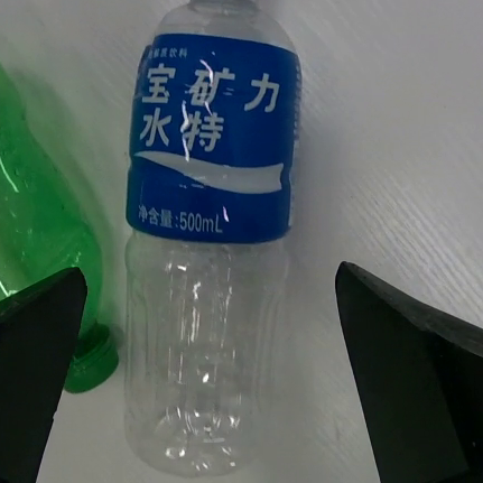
Question: Does the green bottle lie to the left of the gripper?
Answer: Yep

Question: To bring the green bottle over to the blue label, does the robot need to move it down or up in the image?
Answer: Up

Question: The green bottle is fixed in place; which horizontal direction should the blue label be shifted to reach it?
Answer: Left

